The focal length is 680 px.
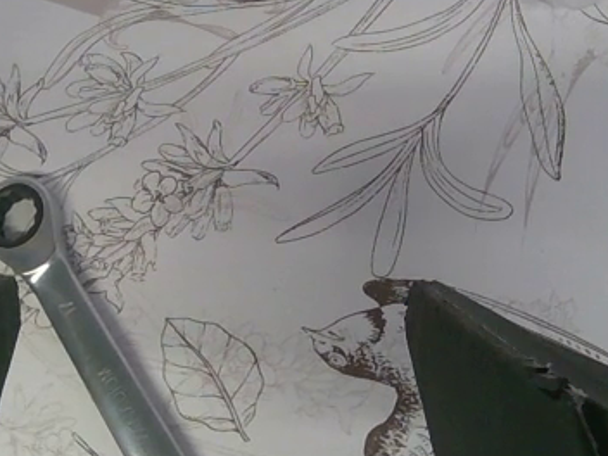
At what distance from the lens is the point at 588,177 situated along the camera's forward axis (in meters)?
0.244

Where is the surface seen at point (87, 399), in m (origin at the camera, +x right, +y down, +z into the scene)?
(-0.078, 0.062, 0.239)

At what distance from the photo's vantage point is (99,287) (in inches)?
9.83

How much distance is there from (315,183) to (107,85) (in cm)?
9.7

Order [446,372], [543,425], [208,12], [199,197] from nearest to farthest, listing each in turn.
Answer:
[543,425]
[446,372]
[199,197]
[208,12]

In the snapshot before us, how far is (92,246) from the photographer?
25.5cm

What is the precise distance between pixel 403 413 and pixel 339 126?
10.5cm

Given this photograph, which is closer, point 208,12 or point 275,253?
point 275,253

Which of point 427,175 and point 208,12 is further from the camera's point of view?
point 208,12

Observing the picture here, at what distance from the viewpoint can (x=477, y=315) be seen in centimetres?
12.3

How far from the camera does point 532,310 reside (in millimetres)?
234

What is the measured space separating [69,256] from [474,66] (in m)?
0.169

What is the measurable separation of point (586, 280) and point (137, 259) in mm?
156

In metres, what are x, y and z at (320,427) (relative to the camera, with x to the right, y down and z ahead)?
(0.005, 0.066, 0.230)

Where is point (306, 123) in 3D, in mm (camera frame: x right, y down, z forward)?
(1, -40, 260)

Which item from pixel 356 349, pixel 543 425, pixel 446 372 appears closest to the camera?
pixel 543 425

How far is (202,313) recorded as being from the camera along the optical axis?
244 millimetres

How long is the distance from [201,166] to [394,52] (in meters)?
0.086

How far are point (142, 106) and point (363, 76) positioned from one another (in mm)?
88

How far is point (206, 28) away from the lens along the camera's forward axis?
0.276 metres

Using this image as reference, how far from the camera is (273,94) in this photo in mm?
265

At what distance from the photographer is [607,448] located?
79 millimetres
